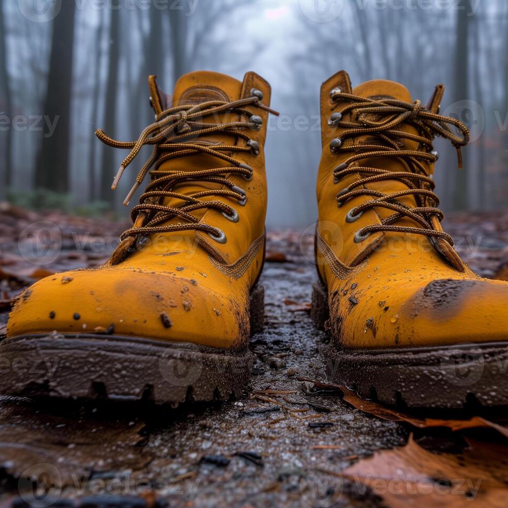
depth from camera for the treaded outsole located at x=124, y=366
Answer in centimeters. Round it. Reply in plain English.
The treaded outsole located at x=124, y=366 lies at roughly 22 centimeters from the camera.
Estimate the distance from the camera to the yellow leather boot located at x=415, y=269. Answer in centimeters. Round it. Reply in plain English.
The yellow leather boot located at x=415, y=269 has a depth from the camera of 30 centimeters.
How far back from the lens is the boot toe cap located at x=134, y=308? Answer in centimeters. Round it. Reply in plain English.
The boot toe cap located at x=134, y=308 is at a depth of 24 centimeters.
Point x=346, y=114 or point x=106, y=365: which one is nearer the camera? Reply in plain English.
Between point x=346, y=114 and point x=106, y=365, the lens is nearest to point x=106, y=365.
